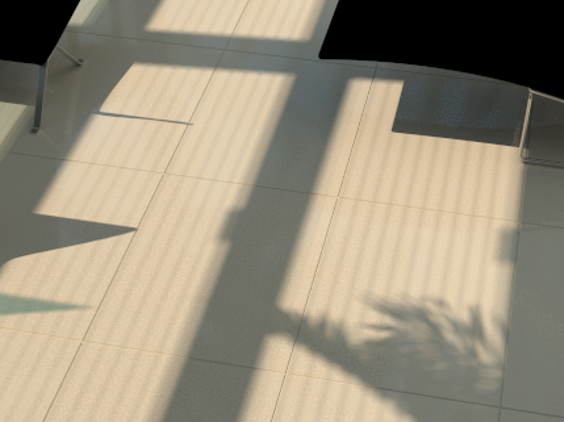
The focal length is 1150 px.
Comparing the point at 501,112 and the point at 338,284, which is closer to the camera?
the point at 338,284

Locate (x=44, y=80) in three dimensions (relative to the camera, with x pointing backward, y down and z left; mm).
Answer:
(-5644, -620, 1148)

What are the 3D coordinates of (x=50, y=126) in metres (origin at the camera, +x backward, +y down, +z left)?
(-5.67, -0.40, 1.13)

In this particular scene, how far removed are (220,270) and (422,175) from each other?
44.8 inches

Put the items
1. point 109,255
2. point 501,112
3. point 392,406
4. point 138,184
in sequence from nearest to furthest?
point 392,406, point 109,255, point 138,184, point 501,112

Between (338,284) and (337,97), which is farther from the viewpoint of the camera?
(337,97)

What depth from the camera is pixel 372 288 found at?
476cm

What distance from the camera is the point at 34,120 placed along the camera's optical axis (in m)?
5.65

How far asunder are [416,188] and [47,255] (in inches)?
66.4

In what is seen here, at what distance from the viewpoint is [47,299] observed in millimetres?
4698

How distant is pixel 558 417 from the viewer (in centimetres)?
421

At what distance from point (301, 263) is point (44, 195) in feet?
4.11

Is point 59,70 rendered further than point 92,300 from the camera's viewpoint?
Yes

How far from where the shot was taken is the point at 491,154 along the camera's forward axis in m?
5.51

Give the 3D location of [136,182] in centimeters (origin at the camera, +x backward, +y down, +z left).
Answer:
(-532, -13, 67)

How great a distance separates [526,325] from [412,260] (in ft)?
1.92

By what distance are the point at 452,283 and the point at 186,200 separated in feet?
4.18

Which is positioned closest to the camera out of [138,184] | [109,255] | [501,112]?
[109,255]

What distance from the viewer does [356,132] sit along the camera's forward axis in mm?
5664

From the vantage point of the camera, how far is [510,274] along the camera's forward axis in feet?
15.8

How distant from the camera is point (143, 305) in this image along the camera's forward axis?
4.67 metres

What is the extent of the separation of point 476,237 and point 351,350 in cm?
91

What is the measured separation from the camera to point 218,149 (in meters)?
5.53
